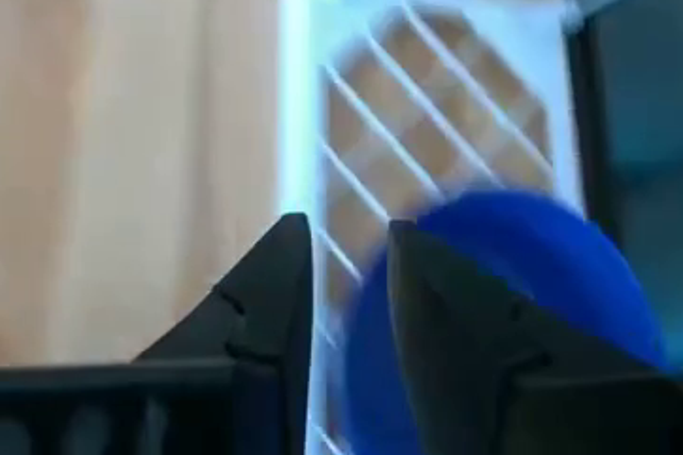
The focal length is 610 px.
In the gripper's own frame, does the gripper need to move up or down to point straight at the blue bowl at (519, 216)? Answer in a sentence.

To aim directly at the blue bowl at (519, 216), the end effector must shift, in its own frame, down.

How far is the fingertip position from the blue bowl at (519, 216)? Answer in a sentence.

Measured from the fingertips, the blue bowl at (519, 216) is 10.5 cm away.

